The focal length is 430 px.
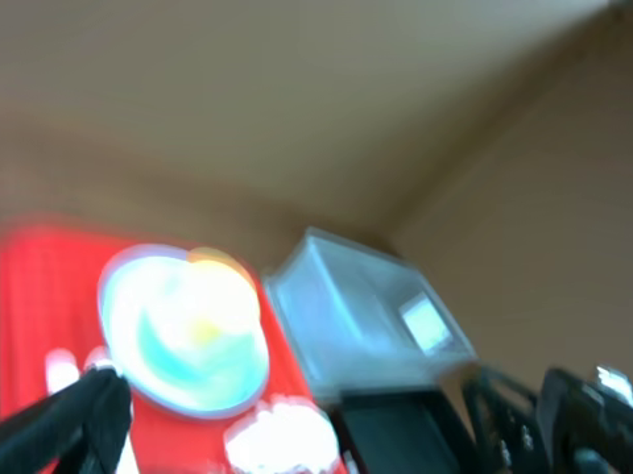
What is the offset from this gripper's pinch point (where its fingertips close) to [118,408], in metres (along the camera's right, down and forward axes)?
(-0.046, 0.003, -0.002)

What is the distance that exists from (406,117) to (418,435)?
0.569 metres

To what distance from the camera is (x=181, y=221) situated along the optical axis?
61.0 centimetres

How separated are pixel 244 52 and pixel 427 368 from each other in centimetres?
52.9

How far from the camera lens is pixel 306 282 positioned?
22.18 inches

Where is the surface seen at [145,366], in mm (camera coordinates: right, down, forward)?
(-151, 116, 386)

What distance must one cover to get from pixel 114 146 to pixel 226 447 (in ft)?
1.492

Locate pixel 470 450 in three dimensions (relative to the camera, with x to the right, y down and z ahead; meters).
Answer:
(0.225, 0.313, 0.612)

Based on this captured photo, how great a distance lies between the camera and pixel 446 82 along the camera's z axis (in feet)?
2.650

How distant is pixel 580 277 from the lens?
2.653ft

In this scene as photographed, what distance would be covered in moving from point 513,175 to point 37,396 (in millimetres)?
929

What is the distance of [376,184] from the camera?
0.946 meters

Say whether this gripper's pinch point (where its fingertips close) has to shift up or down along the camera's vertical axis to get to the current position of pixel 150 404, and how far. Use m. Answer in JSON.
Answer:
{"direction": "down", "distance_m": 0.111}

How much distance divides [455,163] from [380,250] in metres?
0.279

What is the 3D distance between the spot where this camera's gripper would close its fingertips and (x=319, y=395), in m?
0.459

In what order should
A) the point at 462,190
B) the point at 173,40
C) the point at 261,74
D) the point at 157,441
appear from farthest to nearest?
the point at 462,190 → the point at 261,74 → the point at 173,40 → the point at 157,441

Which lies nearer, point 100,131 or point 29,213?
point 29,213

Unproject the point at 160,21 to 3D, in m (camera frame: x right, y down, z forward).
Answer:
(-0.193, -0.268, 0.538)

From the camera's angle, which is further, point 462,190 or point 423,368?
point 462,190

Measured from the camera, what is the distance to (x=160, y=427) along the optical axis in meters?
0.365

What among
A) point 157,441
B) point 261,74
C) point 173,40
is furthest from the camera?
point 261,74

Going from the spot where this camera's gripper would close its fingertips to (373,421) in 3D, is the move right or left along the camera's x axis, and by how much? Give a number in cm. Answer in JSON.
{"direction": "right", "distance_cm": 7.4}

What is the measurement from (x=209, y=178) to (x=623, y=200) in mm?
771

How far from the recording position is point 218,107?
65.7 centimetres

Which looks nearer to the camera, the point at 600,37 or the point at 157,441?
the point at 157,441

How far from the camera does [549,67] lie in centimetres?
89.6

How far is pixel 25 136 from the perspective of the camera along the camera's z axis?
525 millimetres
